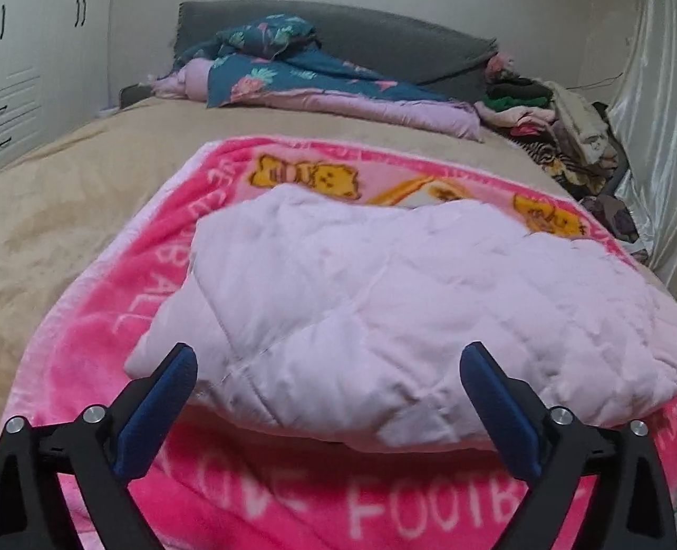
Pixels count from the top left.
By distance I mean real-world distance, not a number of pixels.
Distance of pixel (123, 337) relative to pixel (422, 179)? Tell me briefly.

Between pixel (422, 179) and pixel (123, 337), the distance is 24.5 inches.

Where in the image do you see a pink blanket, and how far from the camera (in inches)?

(274, 503), 6.5 inches

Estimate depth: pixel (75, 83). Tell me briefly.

The image puts pixel (75, 83) at a depth of 54.3 inches.

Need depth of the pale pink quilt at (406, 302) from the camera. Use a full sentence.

The pale pink quilt at (406, 302) lies at roughly 7.6 inches from the camera.

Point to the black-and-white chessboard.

No black-and-white chessboard in view, so I can't say.

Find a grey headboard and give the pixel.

(380, 39)

